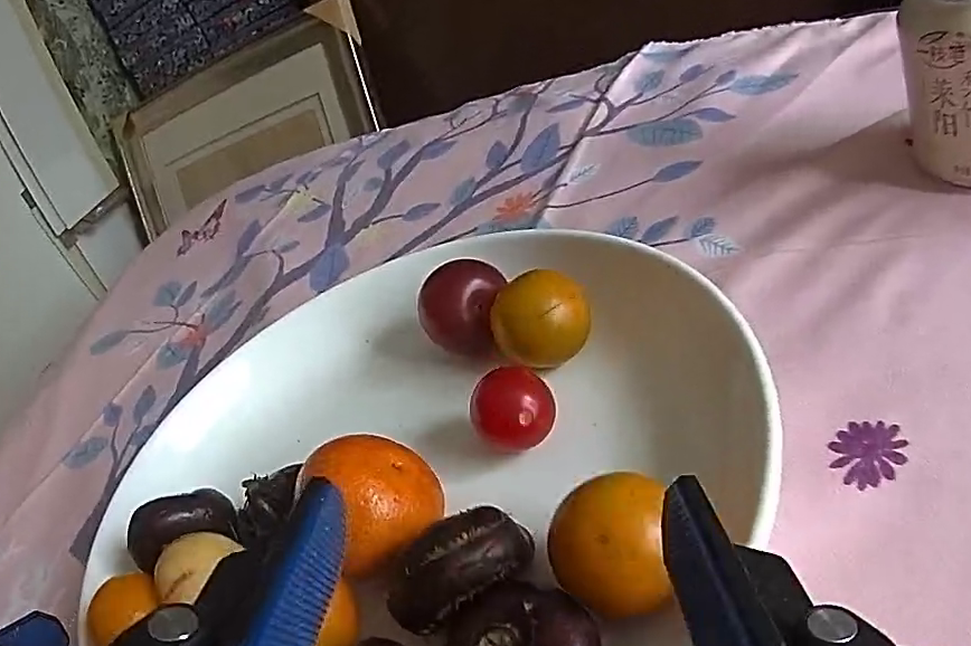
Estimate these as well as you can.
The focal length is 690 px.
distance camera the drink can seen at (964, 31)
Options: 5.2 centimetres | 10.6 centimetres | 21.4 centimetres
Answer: 21.4 centimetres
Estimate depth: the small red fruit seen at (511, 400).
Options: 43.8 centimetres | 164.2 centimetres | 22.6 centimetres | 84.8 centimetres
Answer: 22.6 centimetres
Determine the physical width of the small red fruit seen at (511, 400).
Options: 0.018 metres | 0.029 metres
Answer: 0.029 metres
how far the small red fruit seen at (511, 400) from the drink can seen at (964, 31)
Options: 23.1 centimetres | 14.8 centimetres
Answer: 23.1 centimetres
